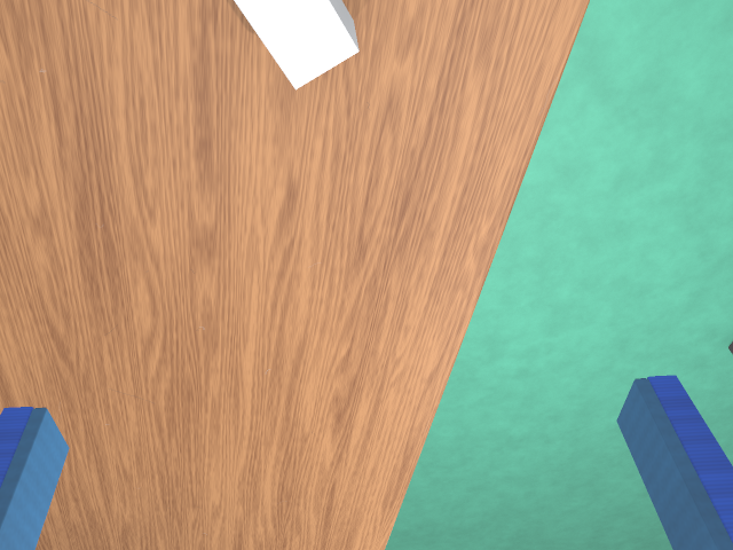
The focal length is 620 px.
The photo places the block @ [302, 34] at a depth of 11 inches.
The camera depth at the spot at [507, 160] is 16 inches.
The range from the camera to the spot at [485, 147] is 15 inches.
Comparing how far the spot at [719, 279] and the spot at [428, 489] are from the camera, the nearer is the spot at [719, 279].
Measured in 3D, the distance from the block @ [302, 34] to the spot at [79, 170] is 7 inches.
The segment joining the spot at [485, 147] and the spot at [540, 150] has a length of 30 inches.
